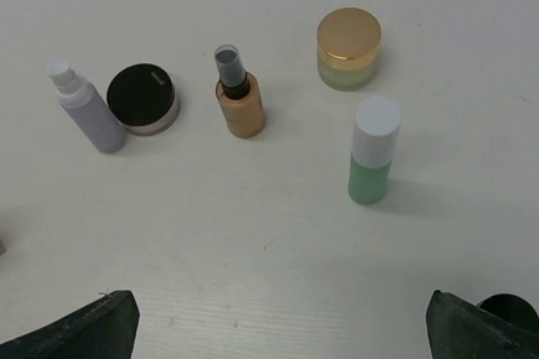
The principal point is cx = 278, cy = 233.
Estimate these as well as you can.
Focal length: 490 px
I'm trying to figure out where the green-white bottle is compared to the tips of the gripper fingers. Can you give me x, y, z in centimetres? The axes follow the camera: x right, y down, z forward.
(6.3, -9.2, 16.0)

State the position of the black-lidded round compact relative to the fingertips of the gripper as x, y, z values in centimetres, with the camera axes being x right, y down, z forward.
(-12.2, -14.2, 29.1)

